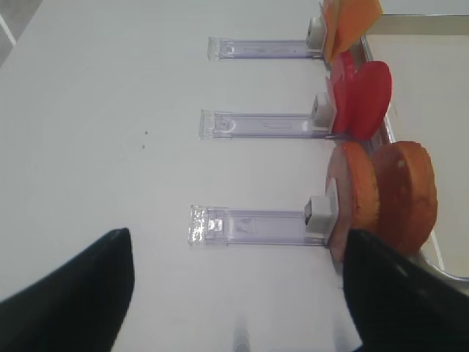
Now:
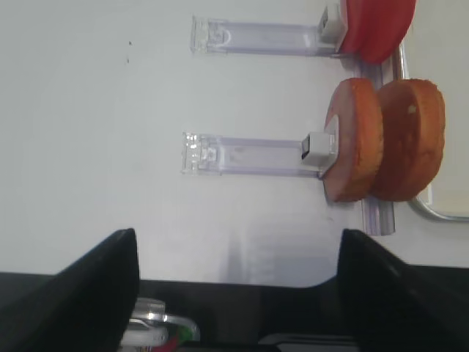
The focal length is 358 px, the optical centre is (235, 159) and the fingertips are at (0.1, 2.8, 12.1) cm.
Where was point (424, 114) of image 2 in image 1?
[413, 165]
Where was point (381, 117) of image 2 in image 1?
[373, 169]
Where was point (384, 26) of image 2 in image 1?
[367, 105]
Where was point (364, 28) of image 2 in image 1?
[350, 107]
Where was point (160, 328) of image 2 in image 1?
out of view
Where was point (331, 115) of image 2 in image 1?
[329, 181]
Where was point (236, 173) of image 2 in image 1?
[242, 243]
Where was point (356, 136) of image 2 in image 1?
[352, 186]
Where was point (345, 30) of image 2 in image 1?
[335, 112]
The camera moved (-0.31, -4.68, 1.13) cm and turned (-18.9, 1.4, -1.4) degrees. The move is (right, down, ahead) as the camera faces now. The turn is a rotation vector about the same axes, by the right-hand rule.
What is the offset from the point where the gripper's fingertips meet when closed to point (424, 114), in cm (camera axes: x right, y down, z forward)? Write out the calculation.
Match in image 1: (413, 165)
Lens distortion: small
Without the rotation = (413, 165) rotated by (18.9, -1.4, 1.4) degrees = (412, 48)
Shift in y = 48 - 114 = -66 px
Pixels from centre = 48 - 159 = -111 px
Depth = (focal length × move down - pixels from centre × move ahead) / shift = (358 × (-4.68) - (-111) × 1.13) / (-66) = (-1675.44 - (-125.43)) / (-66) = -1550.01 / (-66) = 23.5 cm
Right of the camera = (x - centre x) × depth / focal length = (424 - 235) × 23.5 / 358 = 12.4 cm
Down from the camera = (y - centre y) × depth / focal length = (114 - 159) × 23.5 / 358 = -3.0 cm
From the fingertips = (right, down, depth) - fingertips = (12.4, -3.0, 23.5) - (0.1, 2.8, 12.1) = (12.3, -5.8, 11.4) cm
Would the fingertips close on that exact spot? no
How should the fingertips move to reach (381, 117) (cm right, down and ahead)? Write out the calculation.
Match in image 1: (373, 169)
Lens distortion: small
Without the rotation = (373, 169) rotated by (18.9, -1.4, 1.4) degrees = (370, 51)
Shift in y = 51 - 117 = -66 px
Pixels from centre = 51 - 159 = -108 px
Depth = (focal length × move down - pixels from centre × move ahead) / shift = (358 × (-4.68) - (-108) × 1.13) / (-66) = (-1675.44 - (-122.04)) / (-66) = -1553.4 / (-66) = 23.5 cm
Right of the camera = (x - centre x) × depth / focal length = (381 - 235) × 23.5 / 358 = 9.6 cm
Down from the camera = (y - centre y) × depth / focal length = (117 - 159) × 23.5 / 358 = -2.8 cm
From the fingertips = (right, down, depth) - fingertips = (9.6, -2.8, 23.5) - (0.1, 2.8, 12.1) = (9.5, -5.6, 11.4) cm
Would the fingertips close on that exact spot? no
